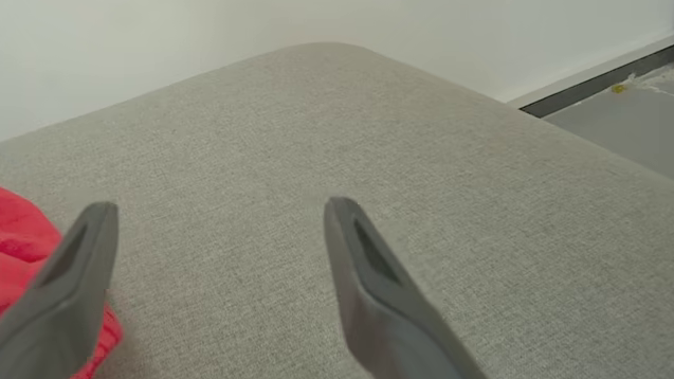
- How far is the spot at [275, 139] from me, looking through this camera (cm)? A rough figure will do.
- Around 37 cm.
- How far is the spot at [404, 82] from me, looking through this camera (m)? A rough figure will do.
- Around 0.45 m.
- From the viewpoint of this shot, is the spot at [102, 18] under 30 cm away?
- No.
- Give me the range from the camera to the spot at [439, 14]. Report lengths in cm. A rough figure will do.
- Around 81 cm.
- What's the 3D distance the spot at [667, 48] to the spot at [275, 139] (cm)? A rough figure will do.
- Around 100 cm.
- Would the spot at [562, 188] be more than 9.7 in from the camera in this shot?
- Yes.
